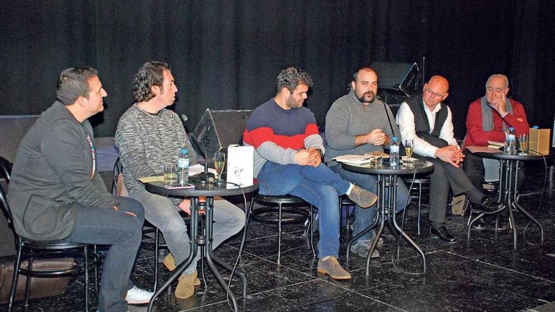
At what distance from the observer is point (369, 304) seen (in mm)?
3459

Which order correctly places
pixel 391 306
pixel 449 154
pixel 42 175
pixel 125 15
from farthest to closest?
1. pixel 125 15
2. pixel 449 154
3. pixel 391 306
4. pixel 42 175

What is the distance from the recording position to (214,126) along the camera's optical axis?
188 inches

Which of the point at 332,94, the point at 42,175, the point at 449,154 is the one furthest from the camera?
the point at 332,94

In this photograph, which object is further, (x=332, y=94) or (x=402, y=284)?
(x=332, y=94)

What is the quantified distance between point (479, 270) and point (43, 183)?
267 centimetres

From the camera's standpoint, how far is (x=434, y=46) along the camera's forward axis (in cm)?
840

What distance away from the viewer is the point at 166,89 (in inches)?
140

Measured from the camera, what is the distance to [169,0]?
5.84 m

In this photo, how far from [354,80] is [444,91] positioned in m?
0.80

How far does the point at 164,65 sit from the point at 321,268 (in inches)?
59.4

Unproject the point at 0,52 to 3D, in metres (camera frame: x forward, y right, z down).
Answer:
(4.99, -2.12, -0.79)

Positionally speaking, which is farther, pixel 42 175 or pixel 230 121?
pixel 230 121

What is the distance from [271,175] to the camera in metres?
4.02

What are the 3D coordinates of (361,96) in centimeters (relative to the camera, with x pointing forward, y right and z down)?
(442, 57, -41)

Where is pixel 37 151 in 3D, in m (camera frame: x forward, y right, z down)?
(2.90, -1.07, -0.02)

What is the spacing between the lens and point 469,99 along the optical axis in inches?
351

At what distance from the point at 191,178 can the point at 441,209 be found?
87.0 inches

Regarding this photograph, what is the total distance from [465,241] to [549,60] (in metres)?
5.48

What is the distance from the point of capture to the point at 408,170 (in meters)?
3.79

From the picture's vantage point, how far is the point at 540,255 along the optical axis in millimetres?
4461

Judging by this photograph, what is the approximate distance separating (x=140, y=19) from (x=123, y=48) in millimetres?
313

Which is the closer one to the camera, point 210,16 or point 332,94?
point 210,16
